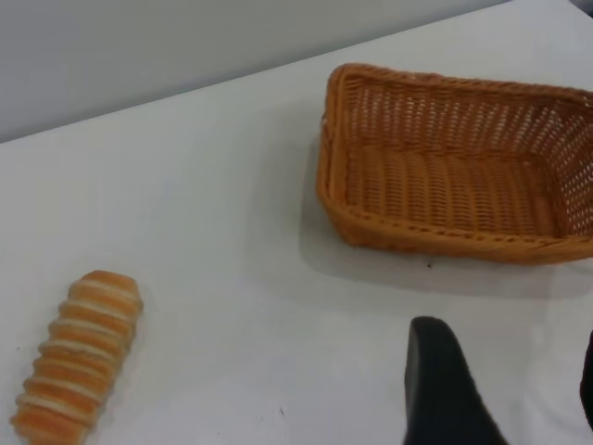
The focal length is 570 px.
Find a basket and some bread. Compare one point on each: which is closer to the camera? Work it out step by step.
Basket: at (435, 237), depth ≈ 49.7 cm
Bread: at (80, 357), depth ≈ 43.5 cm
Compare the depths: 43.5 < 49.7
Closer: bread
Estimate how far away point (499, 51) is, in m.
0.81
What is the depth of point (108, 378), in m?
0.44
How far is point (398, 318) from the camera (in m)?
0.53
